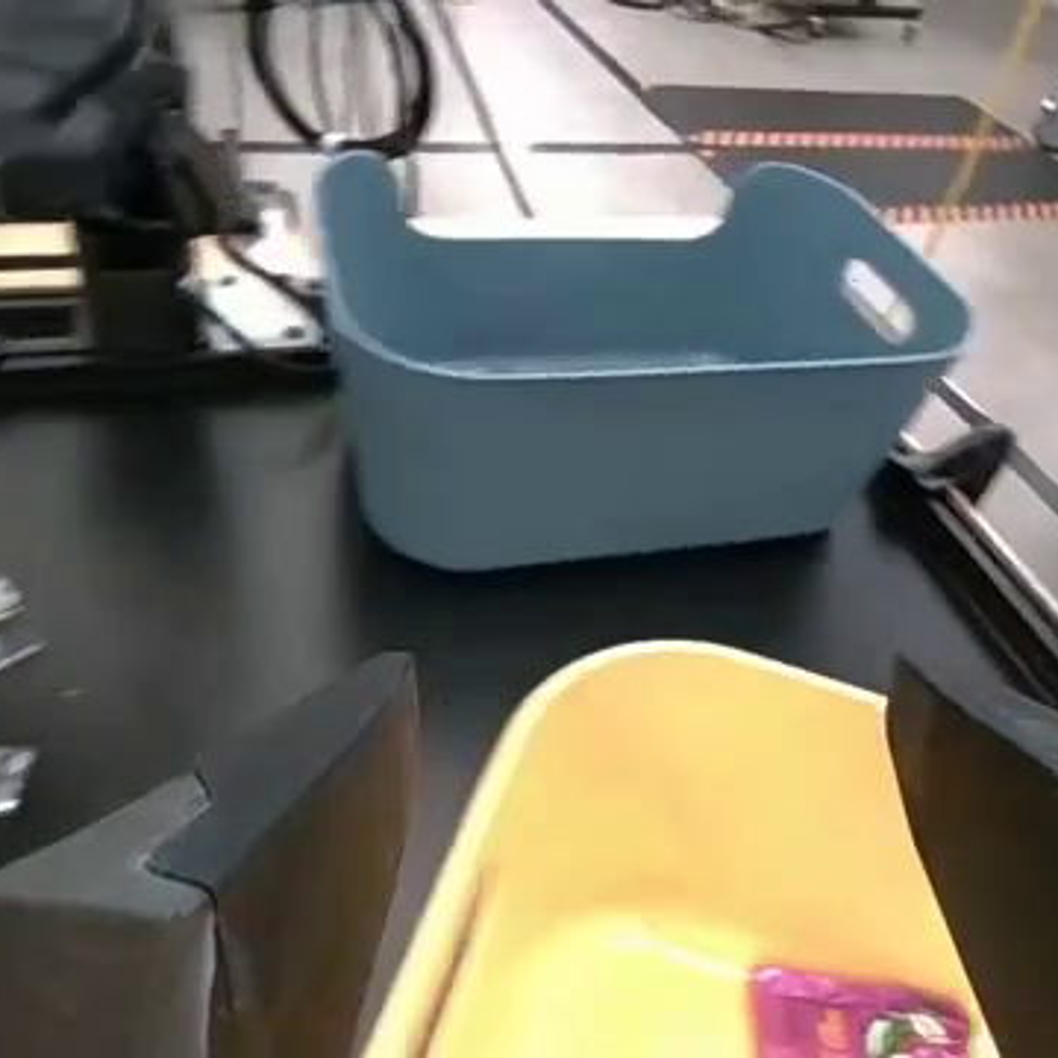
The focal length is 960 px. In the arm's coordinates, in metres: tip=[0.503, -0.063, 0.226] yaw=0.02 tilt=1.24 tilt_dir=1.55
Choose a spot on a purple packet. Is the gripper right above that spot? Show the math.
Purple packet: at (824, 1015)
Spot straight below the gripper: below the picture
Error right in the picture ≈ 0.097 m
Error up in the picture ≈ 0.056 m
Picture right, in the arm's axes = (cos(yaw), sin(yaw)) = (cos(0.02), sin(0.02)) = (1.000, 0.020)
Picture up, in the arm's axes = (-sin(yaw), cos(yaw)) = (-0.020, 1.000)
Move = error right * picture right + error up * picture up = 0.097 * (1.000, 0.020) + 0.056 * (-0.020, 1.000) = (0.096, 0.058) m
New position = tip + move = (0.503, -0.063) + (0.096, 0.058) = (0.599, -0.005) m
Distance to move = sqrt(0.096^2 + 0.058^2) = 0.112 m
Lined up (within 0.02 m)? 0.112 >= 0.02, so no
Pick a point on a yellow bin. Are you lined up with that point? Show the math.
Yellow bin: at (680, 853)
Spot straight below the gripper: below the picture
Error right in the picture ≈ 0.049 m
Error up in the picture ≈ 0.089 m
Picture right, in the arm's axes = (cos(yaw), sin(yaw)) = (cos(0.02), sin(0.02)) = (1.000, 0.020)
Picture up, in the arm's axes = (-sin(yaw), cos(yaw)) = (-0.020, 1.000)
Move = error right * picture right + error up * picture up = 0.049 * (1.000, 0.020) + 0.089 * (-0.020, 1.000) = (0.047, 0.090) m
New position = tip + move = (0.503, -0.063) + (0.047, 0.090) = (0.550, 0.027) m
Distance to move = sqrt(0.047^2 + 0.090^2) = 0.102 m
Lined up (within 0.02 m)? 0.102 >= 0.02, so no
